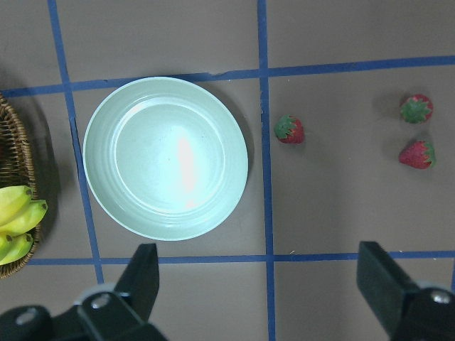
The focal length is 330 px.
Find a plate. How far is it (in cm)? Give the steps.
Position in the image: (165, 152)
Edges: (83, 159), (247, 159)
Size in pixels = 247 − 83 = 164 px
Physical size ≈ 19.6 cm
Depth = focal length × physical size / size in pixels = 330 × 19.6 / 164 = 39.4 cm
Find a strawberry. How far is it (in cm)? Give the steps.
Position in the image: (288, 129)
Edges: (274, 129), (303, 129)
Size in pixels = 303 − 274 = 29 px
Physical size ≈ 3.3 cm
Depth = focal length × physical size / size in pixels = 330 × 3.3 / 29 = 37.6 cm
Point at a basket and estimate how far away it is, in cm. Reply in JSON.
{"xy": [16, 163], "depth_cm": 42.2}
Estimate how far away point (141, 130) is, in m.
0.402
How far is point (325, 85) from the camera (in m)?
0.379
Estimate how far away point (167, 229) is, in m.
0.419
